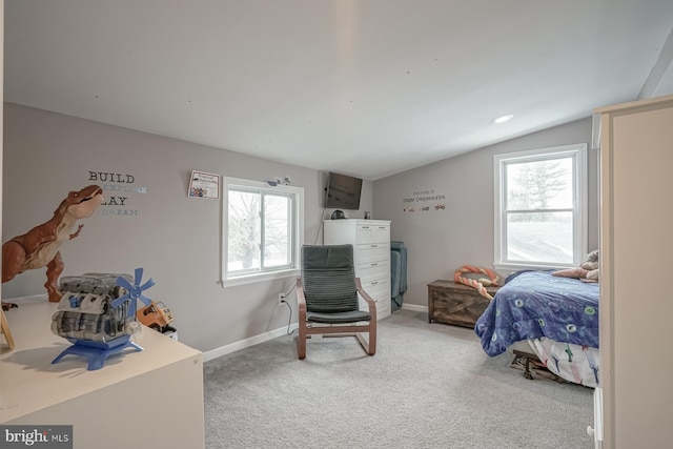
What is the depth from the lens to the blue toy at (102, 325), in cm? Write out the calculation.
Edges: (58, 304), (150, 303)
Real size parallel to the image plane ≈ 26.7 cm
Size in the image = √((150 - 58)² + (304 - 303)²) = 92 px
Focal length ≈ 320 px
Distance from the camera = focal length × real size / size in the image = 320 × 26.7 / 92 = 92.9 cm
